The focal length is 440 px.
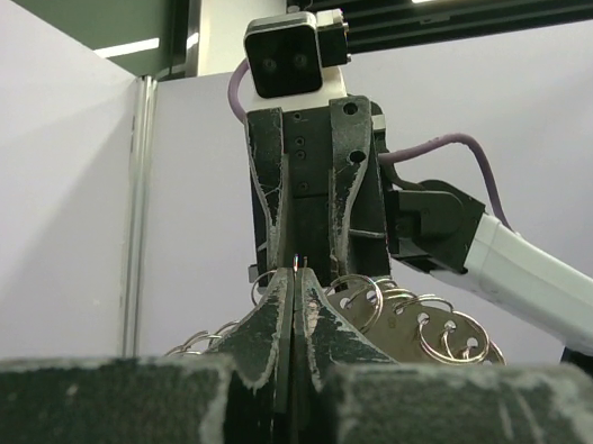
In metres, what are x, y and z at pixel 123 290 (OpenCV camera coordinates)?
(-0.363, 0.144, 0.922)

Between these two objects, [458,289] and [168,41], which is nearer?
[458,289]

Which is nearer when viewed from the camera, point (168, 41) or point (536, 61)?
point (536, 61)

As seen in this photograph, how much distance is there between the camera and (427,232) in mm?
309

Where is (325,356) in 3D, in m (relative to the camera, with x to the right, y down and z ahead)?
(0.005, 0.024, 0.078)

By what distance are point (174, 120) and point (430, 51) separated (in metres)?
0.55

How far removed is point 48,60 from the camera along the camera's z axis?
30.50 inches

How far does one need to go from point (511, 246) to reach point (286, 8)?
2169mm

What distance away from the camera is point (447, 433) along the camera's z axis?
3.0cm

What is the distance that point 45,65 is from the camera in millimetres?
767

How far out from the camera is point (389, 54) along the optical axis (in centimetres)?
83.0

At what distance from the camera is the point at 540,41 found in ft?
2.42

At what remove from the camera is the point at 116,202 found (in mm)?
923

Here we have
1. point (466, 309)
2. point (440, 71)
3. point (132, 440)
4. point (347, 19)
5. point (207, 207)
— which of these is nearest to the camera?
point (132, 440)

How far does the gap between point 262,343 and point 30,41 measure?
0.86 metres

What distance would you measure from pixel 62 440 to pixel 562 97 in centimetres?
84.9

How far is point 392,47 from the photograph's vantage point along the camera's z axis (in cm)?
255.2

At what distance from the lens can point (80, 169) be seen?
836mm

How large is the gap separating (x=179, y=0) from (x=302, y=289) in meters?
1.49

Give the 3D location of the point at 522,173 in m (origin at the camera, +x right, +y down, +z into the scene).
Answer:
(0.373, -0.080, 0.716)

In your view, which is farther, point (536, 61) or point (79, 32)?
point (79, 32)

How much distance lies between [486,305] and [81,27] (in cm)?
110.3

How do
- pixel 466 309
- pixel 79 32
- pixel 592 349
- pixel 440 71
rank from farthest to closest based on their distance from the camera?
pixel 79 32 → pixel 440 71 → pixel 466 309 → pixel 592 349
